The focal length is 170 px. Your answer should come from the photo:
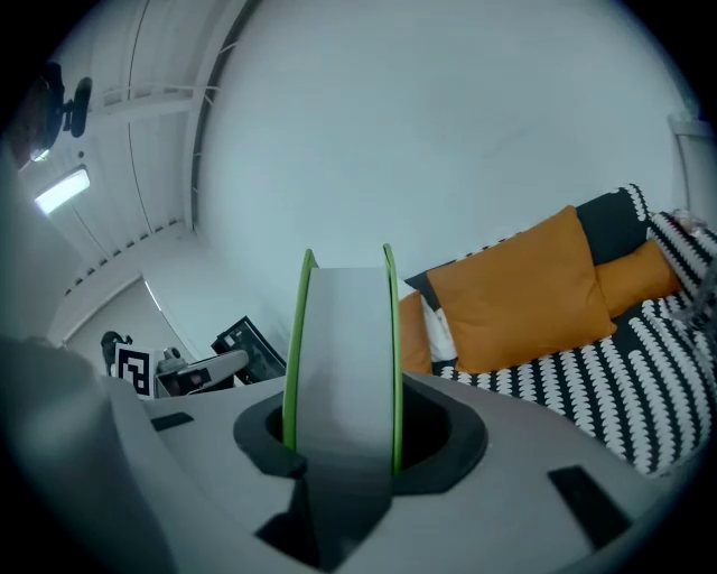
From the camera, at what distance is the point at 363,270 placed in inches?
3.80

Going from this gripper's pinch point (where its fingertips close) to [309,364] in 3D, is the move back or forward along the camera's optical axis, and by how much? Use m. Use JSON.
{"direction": "back", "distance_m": 0.031}

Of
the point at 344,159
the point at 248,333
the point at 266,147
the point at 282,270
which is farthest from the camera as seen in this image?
the point at 248,333

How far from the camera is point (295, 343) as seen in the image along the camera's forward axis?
0.254 ft

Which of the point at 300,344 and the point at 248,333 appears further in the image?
the point at 248,333

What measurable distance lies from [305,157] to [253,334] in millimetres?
1652

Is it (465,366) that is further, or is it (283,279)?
(283,279)

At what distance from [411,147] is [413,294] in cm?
55.7

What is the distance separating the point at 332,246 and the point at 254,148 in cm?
84.0

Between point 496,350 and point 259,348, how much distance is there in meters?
1.911

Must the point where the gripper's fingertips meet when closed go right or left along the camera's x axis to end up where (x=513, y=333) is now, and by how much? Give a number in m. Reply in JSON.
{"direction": "right", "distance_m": 0.441}

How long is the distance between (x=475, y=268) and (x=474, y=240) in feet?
0.474

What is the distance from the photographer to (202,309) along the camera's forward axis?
1732 mm

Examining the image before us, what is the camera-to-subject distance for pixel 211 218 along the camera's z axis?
156.2 cm

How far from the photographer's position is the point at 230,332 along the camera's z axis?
1.424 m

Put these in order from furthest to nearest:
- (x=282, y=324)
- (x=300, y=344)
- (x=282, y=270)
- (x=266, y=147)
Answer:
(x=282, y=324) > (x=282, y=270) > (x=266, y=147) > (x=300, y=344)

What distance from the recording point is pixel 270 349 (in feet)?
5.300

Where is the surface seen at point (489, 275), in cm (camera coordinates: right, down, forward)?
(39.7, -2.8, 44.8)

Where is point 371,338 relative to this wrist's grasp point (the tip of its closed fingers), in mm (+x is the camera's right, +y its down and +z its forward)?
(13, -25, -22)

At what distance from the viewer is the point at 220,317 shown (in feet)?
6.061

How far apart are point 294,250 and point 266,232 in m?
0.310

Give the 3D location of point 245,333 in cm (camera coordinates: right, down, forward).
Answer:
(-116.7, 50.3, 151.1)

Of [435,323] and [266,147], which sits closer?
[435,323]

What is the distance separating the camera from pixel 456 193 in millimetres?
508

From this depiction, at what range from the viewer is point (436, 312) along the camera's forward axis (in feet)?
2.147

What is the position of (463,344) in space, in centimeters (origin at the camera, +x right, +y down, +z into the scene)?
(34.4, 20.1, 49.7)

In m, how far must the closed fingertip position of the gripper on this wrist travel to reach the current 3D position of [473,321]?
0.518
